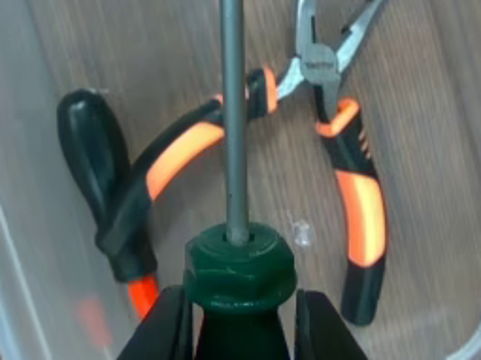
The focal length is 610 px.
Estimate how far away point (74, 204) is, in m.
0.253
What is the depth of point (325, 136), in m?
0.245
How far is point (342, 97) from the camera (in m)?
0.261
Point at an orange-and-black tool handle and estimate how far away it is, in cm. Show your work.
Pixel: (344, 134)
Edges: (342, 101), (371, 319)
Apparent size = √((371 − 342)² + (319 − 101)²) = 220 px
True size ≈ 9.1 cm
Distance from the camera = focal length × true size ÷ apparent size = 610 × 9.1 ÷ 220 = 25.2 cm
